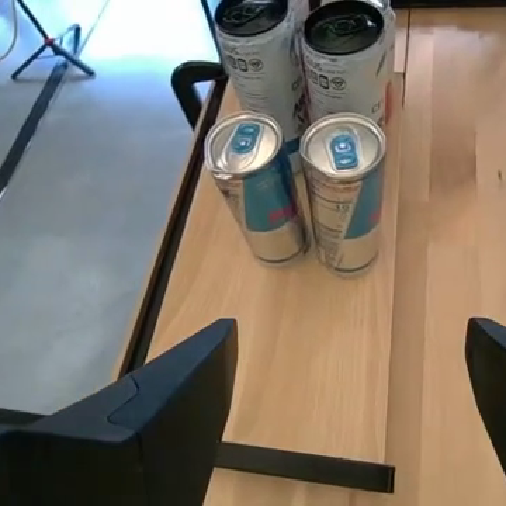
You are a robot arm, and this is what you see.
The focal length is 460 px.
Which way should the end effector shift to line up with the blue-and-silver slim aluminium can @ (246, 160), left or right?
left
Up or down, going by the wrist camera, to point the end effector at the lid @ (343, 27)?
up
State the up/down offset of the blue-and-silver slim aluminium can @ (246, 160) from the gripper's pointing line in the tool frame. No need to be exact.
15mm up
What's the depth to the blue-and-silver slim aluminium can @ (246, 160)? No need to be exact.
287mm
